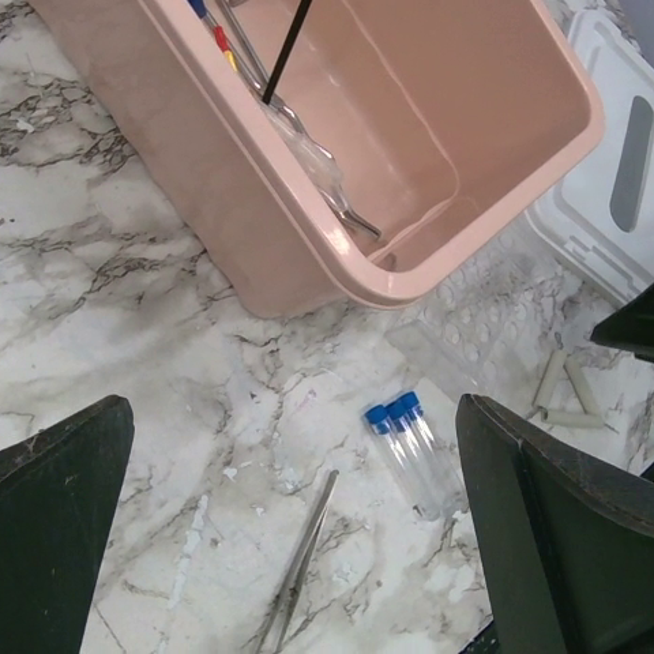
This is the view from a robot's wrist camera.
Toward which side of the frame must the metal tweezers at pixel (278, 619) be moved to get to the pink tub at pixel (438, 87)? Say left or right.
right
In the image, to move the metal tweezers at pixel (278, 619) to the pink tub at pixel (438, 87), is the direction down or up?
up
